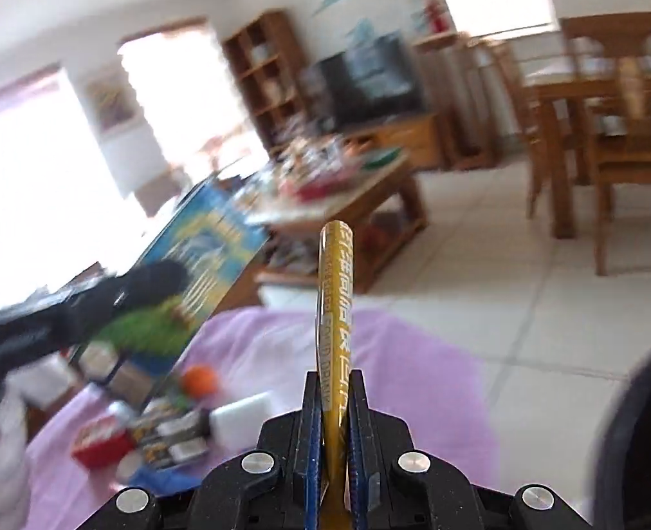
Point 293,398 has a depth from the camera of 0.35 metres.
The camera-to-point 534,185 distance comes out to 1.87 metres.
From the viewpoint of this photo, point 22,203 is 2.67 metres away.
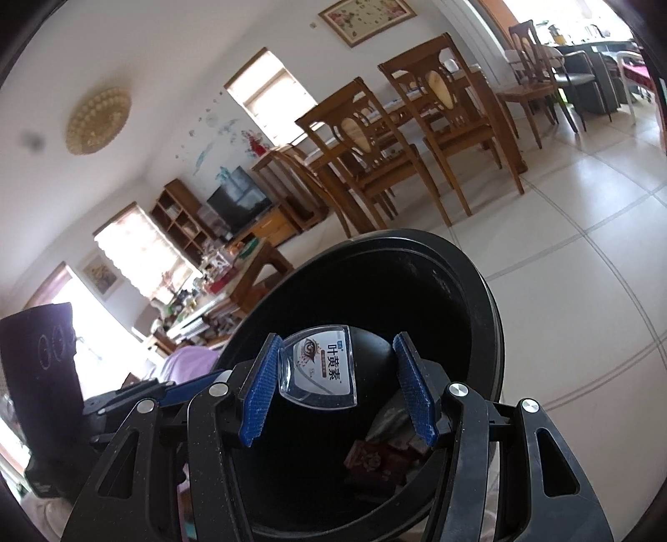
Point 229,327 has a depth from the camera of 2.21 metres.
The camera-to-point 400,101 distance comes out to 1.28 metres.
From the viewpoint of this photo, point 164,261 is 3.72 metres away.
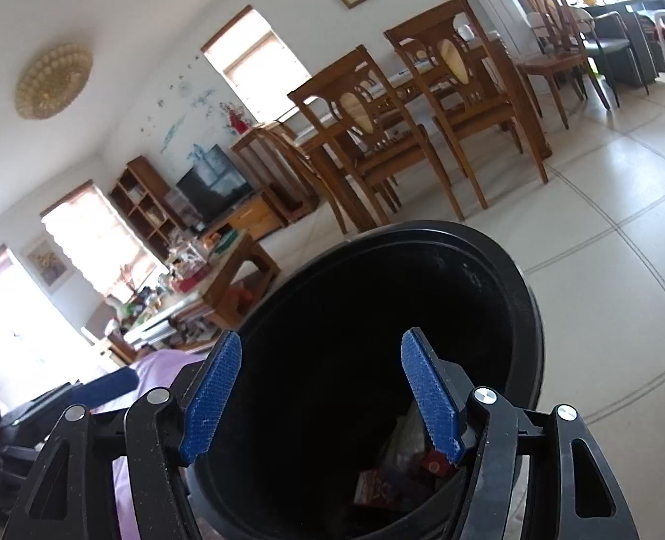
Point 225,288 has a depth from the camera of 1.91 metres.
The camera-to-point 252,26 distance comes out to 2.52 metres.
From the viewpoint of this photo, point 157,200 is 3.61 metres away.
